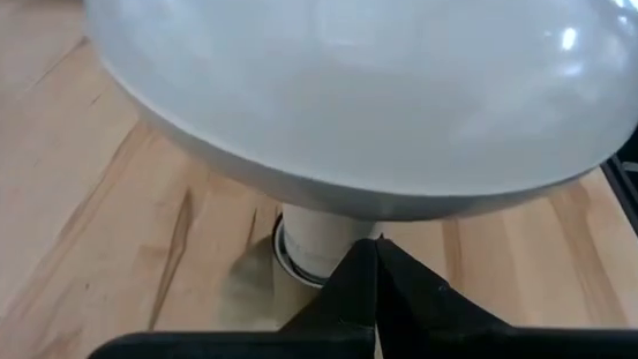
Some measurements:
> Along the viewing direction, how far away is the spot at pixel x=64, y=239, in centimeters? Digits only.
20.9
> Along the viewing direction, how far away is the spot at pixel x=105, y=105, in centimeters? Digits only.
28.7
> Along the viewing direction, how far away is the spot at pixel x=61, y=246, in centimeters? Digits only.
20.6
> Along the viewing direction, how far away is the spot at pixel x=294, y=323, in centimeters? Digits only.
6.0
